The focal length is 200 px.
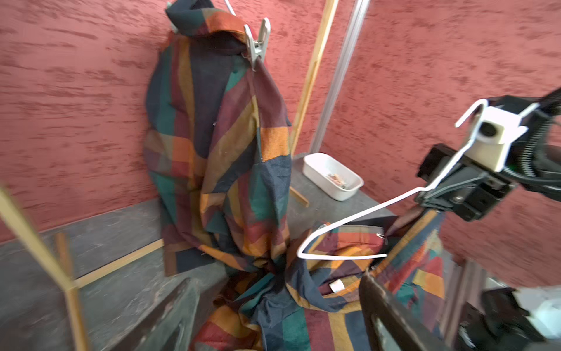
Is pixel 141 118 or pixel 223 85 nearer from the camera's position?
pixel 223 85

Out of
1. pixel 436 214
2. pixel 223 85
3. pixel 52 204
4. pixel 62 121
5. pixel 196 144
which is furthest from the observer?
pixel 52 204

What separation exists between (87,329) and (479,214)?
0.632m

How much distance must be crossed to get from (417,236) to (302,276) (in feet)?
0.591

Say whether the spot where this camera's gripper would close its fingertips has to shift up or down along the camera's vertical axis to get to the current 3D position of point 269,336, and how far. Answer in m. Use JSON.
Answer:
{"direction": "down", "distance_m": 0.149}

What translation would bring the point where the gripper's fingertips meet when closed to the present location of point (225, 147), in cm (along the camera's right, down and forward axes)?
(-6.9, -8.3, 16.1)

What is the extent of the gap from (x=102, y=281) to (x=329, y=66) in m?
0.947

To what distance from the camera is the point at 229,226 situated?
369 millimetres

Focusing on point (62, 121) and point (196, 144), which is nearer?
point (196, 144)

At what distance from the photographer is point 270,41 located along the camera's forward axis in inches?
23.05

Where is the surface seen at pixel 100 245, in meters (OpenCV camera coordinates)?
(-0.402, 0.152, 0.444)

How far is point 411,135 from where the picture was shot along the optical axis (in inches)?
28.91

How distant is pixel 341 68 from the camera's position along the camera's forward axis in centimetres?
85.3

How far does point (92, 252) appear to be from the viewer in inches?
16.88

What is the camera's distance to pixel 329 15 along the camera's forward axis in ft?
1.547

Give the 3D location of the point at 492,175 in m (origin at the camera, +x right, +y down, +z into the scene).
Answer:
(0.275, 0.001, 0.252)

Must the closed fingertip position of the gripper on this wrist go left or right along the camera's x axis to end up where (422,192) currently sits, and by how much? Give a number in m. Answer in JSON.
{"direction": "right", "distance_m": 0.196}

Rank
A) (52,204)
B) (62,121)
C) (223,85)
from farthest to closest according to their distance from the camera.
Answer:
(52,204)
(62,121)
(223,85)

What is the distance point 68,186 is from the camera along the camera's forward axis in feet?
1.472

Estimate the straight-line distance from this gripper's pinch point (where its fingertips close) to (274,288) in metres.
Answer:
0.230

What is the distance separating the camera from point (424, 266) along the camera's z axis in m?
0.341

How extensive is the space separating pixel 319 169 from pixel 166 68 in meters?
0.713

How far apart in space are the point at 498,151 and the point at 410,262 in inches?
6.71

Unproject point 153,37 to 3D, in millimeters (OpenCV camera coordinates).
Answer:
(-259, -264, 408)

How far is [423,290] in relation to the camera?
0.336 m

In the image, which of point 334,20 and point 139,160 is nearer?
point 139,160

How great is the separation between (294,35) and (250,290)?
2.218 ft
